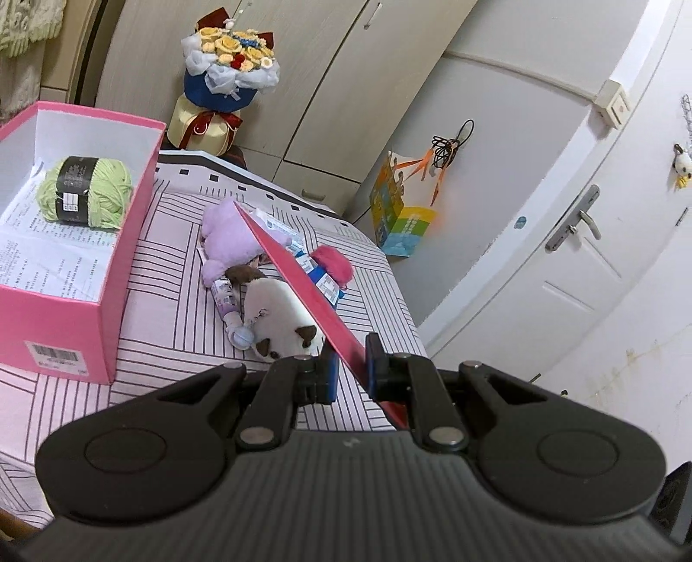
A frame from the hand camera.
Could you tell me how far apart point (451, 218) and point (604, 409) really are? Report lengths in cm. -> approx. 118 centimeters
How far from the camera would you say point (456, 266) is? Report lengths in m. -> approx. 0.79 meters
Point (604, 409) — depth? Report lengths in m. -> approx. 1.01 meters
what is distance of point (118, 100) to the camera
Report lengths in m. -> approx. 0.71 meters
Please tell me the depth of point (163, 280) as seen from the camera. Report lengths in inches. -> approx. 12 inches
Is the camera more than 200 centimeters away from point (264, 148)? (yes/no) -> no
